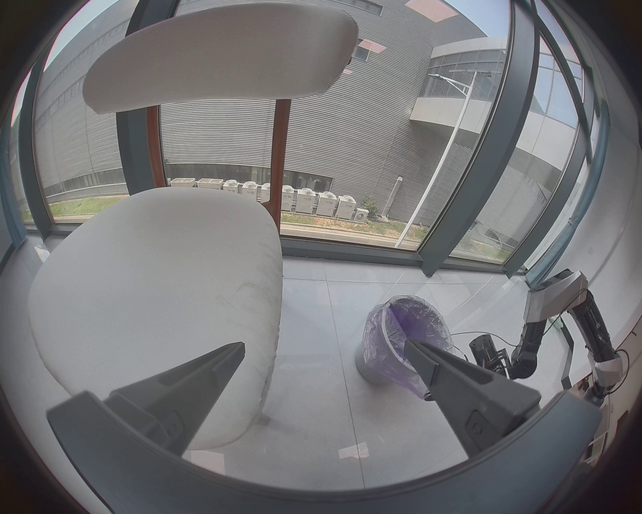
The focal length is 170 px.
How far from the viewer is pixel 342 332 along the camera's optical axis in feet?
1.96

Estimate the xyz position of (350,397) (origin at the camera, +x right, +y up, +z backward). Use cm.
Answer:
(9.1, -42.1, -44.0)

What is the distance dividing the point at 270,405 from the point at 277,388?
0.05m

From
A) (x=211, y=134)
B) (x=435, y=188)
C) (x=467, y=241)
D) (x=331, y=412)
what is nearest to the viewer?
(x=331, y=412)

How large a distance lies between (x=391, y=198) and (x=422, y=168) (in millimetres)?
212

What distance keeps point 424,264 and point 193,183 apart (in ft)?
4.18

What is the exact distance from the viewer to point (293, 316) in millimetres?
601

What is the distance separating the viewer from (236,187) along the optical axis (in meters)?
0.67

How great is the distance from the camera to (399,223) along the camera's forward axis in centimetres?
89.4

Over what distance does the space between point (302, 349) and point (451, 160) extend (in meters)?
1.04

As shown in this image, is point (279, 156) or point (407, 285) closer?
point (279, 156)

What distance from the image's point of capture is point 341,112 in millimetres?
526

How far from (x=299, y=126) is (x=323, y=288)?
0.65 metres

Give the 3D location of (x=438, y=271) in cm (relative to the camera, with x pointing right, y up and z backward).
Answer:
(77.5, -8.8, -101.2)

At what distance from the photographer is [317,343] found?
21.57 inches

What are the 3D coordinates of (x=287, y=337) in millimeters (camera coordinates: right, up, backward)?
(-110, -262, -541)

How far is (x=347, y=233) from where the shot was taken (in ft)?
2.99

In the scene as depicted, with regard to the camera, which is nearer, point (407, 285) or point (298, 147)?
point (298, 147)

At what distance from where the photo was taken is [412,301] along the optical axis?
45.1 centimetres

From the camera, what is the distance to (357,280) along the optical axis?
805mm

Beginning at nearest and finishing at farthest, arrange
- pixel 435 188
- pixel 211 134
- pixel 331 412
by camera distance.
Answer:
1. pixel 331 412
2. pixel 211 134
3. pixel 435 188

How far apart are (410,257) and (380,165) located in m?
0.56

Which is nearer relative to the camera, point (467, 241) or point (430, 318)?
point (430, 318)
